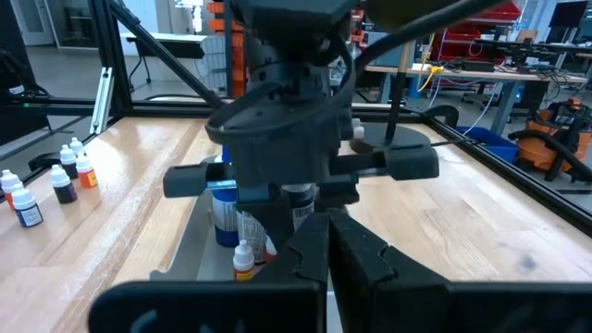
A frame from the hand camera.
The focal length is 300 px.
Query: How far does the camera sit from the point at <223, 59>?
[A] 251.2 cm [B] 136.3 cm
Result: A
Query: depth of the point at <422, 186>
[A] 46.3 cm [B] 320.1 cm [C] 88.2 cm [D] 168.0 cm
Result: A
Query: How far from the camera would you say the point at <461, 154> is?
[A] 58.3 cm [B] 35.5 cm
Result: A
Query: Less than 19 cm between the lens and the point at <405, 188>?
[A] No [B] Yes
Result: A
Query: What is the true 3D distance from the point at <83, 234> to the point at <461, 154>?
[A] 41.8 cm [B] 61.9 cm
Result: B
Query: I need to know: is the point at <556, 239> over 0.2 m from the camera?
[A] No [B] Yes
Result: B
